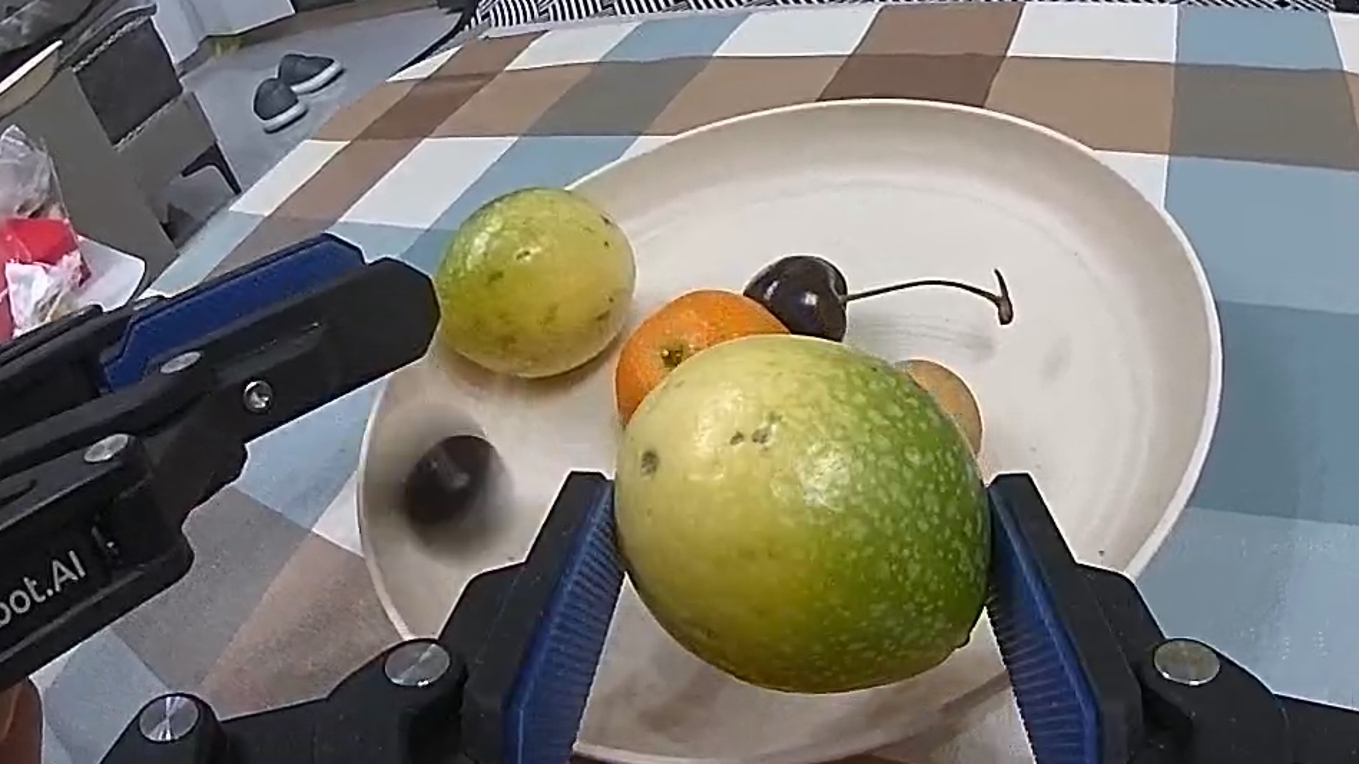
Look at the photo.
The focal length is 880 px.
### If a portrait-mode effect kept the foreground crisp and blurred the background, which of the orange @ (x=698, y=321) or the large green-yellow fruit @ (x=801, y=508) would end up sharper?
the large green-yellow fruit

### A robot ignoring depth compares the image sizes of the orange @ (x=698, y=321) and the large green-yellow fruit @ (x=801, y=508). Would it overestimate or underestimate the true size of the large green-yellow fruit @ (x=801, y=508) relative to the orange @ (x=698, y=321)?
overestimate

